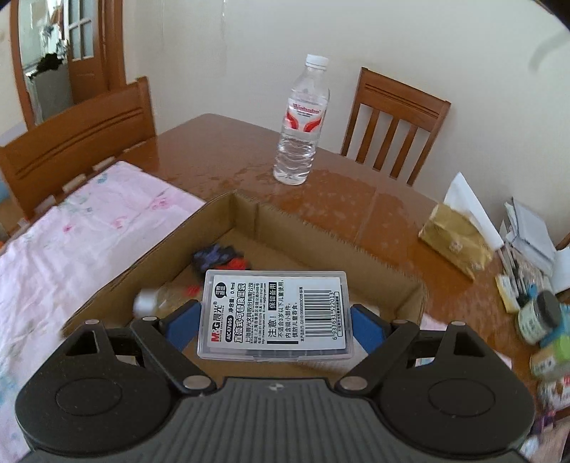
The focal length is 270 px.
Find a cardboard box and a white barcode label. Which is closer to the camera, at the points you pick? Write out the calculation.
Cardboard box: at (271, 238), depth ≈ 32.2 cm
White barcode label: at (254, 312), depth ≈ 13.3 cm
Depths: 13.3 < 32.2
Closer to the camera: white barcode label
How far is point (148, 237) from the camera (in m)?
0.329
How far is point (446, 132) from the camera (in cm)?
87.4
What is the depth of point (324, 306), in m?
0.135
